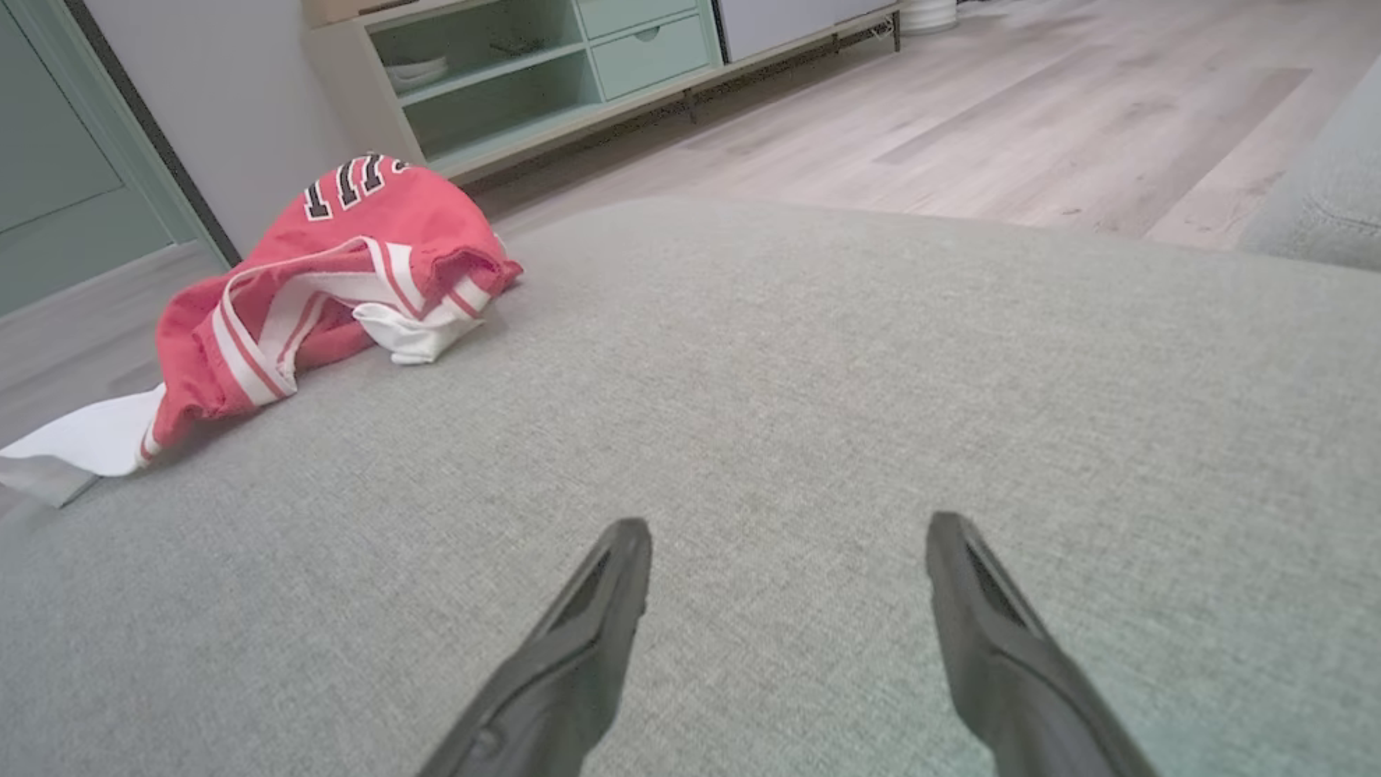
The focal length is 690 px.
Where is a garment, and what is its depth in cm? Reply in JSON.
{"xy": [377, 268], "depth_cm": 31.3}
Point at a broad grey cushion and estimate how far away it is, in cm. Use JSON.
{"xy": [1300, 466], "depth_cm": 16.0}
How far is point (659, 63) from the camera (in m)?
1.959
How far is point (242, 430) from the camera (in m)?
0.310
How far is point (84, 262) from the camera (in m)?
2.020
